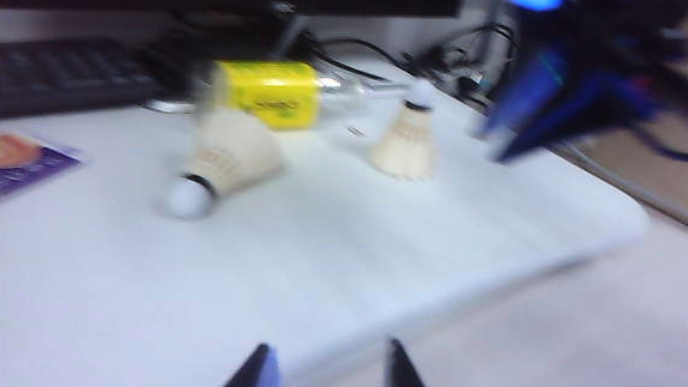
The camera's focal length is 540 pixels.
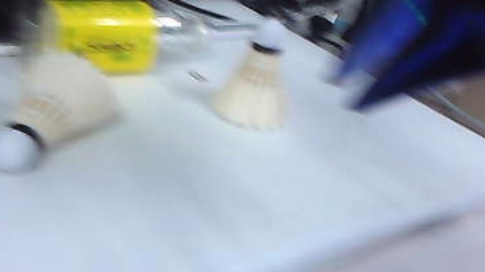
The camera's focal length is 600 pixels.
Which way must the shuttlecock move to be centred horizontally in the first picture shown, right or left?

right

